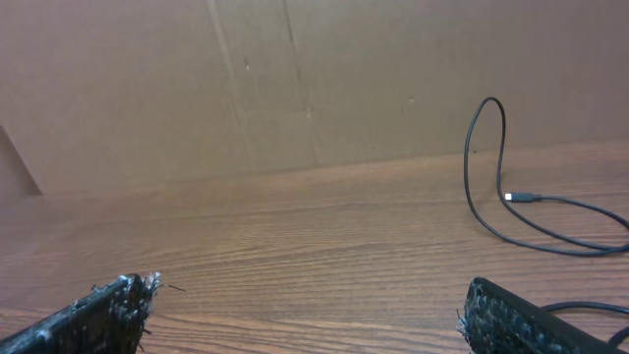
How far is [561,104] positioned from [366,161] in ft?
1.10

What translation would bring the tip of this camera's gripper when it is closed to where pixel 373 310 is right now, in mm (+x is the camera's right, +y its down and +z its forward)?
(61, 98, 218)

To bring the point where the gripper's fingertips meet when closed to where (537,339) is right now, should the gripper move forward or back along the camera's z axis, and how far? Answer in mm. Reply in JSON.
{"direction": "back", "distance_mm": 29}

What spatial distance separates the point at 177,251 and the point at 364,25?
473 mm

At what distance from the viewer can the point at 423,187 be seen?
0.50 metres

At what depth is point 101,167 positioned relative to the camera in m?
0.80

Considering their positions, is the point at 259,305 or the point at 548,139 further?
the point at 548,139

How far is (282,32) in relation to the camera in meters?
0.57

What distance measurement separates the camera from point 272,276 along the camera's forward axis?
15.30 inches

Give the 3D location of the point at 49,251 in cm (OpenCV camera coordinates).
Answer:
(-47.6, 13.8, 57.3)

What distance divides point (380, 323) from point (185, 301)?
0.762 ft

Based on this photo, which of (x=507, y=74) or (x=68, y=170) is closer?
(x=507, y=74)

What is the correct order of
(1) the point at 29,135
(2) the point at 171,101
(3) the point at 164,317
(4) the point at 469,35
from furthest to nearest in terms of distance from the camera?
(1) the point at 29,135
(2) the point at 171,101
(4) the point at 469,35
(3) the point at 164,317

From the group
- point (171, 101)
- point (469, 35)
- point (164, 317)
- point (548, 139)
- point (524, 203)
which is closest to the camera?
point (164, 317)

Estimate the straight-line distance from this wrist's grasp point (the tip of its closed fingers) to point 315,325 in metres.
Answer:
0.24

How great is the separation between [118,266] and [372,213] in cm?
39.1

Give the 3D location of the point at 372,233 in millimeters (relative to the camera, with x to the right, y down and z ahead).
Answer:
(81, 77, 425)

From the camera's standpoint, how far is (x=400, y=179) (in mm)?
542

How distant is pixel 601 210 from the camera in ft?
1.21

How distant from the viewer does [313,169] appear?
662 millimetres

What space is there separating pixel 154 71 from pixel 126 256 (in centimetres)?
37.8

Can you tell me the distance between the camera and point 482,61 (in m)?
0.52

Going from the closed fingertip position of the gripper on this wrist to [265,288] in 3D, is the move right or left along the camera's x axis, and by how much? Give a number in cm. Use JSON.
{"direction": "left", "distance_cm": 5.4}

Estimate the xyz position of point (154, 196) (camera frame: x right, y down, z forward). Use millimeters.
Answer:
(-351, 46, 710)

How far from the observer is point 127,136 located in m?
0.74

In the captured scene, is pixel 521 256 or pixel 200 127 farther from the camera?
pixel 200 127

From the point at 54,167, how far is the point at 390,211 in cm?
88.6
